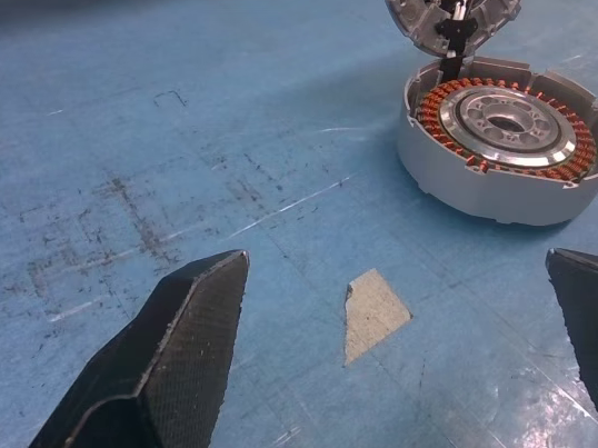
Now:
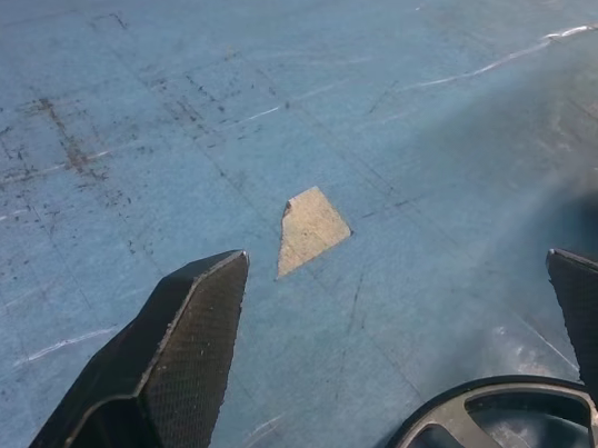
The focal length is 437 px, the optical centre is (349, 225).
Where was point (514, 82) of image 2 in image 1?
hidden
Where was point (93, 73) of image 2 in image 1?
[159, 153]
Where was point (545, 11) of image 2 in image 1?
[577, 76]
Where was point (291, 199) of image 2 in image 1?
[352, 282]
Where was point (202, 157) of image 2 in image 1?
[266, 238]
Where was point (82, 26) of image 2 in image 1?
[146, 104]
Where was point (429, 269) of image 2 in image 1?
[488, 354]
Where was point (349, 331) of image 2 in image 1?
[417, 421]
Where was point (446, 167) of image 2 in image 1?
[495, 245]
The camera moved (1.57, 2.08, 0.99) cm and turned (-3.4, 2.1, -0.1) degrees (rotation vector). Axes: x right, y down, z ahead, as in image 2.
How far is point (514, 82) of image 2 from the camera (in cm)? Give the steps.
Same point in image 1: hidden, so can't triangulate
Depth by eye ≈ 21.7 cm
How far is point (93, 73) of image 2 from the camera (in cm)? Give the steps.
Same point in image 1: (159, 153)
Lens distortion: small
Without the rotation = (159, 153) rotated by (3.4, -2.1, 0.1) degrees = (137, 124)
Disparity in y = 124 - 73 = 51 px
Pixels from centre = 124 - 225 = -101 px
Depth = (focal length × move down - pixels from centre × move ahead) / disparity = (437 × 2.08 - (-101) × 0.99) / 51 = (908.96 - (-99.99)) / 51 = 1008.95 / 51 = 19.8 cm
